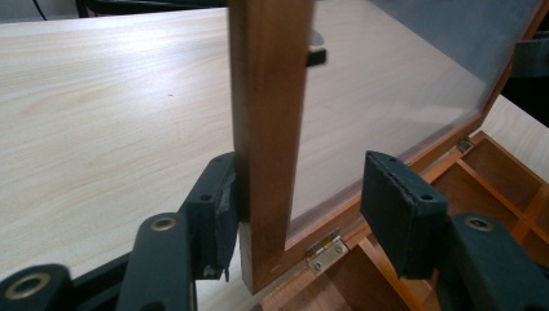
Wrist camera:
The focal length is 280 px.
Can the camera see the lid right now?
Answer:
Yes.
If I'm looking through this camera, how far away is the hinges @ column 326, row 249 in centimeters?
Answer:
About 13.3 centimetres.
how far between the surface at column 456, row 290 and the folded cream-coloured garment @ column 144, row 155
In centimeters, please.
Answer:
No folded cream-coloured garment in this image.
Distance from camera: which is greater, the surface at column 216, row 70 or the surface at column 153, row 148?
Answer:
The surface at column 216, row 70.
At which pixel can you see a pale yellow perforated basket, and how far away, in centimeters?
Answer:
No pale yellow perforated basket in view.
